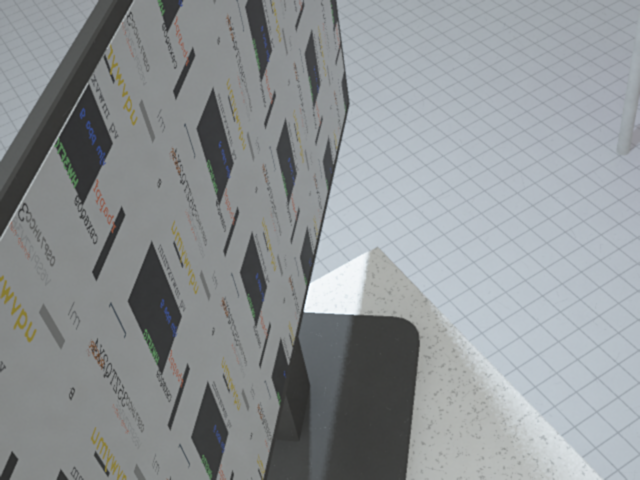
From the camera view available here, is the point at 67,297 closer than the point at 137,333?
Yes

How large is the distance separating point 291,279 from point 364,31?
1848 millimetres

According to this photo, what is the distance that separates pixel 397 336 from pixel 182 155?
1.356ft

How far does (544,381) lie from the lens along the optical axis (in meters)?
1.526

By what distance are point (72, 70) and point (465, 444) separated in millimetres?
505

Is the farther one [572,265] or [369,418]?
[572,265]

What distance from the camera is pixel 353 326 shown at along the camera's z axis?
2.566ft

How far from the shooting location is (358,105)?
84.13 inches

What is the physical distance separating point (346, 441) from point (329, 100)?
0.949 ft

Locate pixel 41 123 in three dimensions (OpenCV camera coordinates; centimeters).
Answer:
(-9.1, -3.8, 27.7)

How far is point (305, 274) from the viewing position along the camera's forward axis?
2.178 feet

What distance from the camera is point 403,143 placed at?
201.6 cm

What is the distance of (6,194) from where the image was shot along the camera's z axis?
0.258 meters

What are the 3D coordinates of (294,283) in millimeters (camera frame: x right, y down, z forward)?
(-19, 32, 628)

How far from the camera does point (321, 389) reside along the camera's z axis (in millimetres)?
740

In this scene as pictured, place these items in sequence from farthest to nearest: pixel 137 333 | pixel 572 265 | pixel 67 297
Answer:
pixel 572 265 > pixel 137 333 > pixel 67 297

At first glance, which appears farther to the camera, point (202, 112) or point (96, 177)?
point (202, 112)

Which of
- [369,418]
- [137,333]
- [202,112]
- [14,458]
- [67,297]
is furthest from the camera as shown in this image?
[369,418]

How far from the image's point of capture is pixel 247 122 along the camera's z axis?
1.636 feet

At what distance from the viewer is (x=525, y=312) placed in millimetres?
1635

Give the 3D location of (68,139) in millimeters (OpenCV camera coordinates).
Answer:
(-87, -35, 292)

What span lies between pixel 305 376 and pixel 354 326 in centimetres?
8.3

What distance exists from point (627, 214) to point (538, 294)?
29.0 centimetres
